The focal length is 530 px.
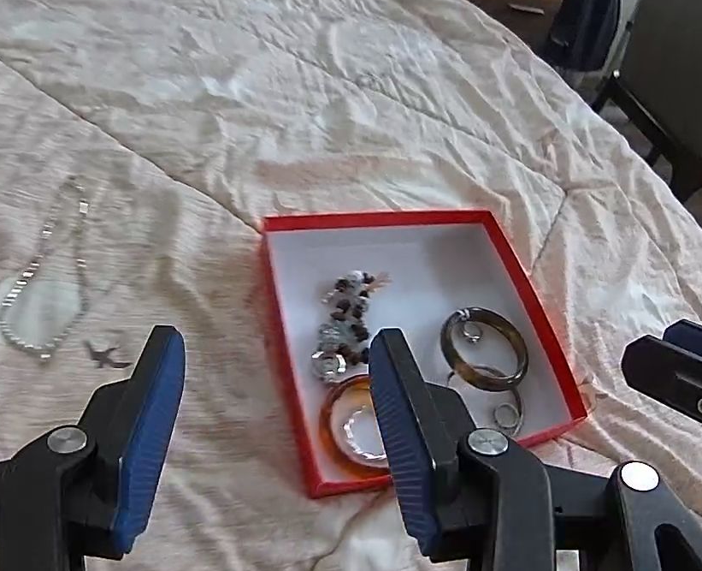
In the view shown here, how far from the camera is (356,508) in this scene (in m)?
0.301

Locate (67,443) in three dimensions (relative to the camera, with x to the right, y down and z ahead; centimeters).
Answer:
(-4.6, 2.8, 7.7)

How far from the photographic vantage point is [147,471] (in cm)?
8.6

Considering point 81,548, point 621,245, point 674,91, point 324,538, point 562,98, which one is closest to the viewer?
point 81,548

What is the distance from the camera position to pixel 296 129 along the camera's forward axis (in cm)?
53.6

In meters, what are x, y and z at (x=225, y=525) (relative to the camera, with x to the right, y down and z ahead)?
(-0.068, 0.142, 0.280)

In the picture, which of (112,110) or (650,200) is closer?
(112,110)

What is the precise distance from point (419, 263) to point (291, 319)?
0.418ft

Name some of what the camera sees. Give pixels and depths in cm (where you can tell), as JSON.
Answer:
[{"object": "dark bangle", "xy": [485, 359]}, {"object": "silver chain necklace", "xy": [47, 300]}, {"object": "dark chair", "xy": [701, 68], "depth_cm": 91.3}, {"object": "amber bangle", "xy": [346, 428]}, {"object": "beaded bracelet", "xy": [351, 308]}, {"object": "red box", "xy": [530, 308], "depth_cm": 41.5}]

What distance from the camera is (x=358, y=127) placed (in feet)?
1.759

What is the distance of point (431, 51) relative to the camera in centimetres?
73.4

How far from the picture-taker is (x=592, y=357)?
419mm

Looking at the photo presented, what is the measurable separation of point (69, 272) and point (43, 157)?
14.5cm

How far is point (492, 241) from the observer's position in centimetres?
45.7

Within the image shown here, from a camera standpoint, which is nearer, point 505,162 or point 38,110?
point 38,110

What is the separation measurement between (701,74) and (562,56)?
2.610 ft

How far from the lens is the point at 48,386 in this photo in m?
0.296

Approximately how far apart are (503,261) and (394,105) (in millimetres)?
270
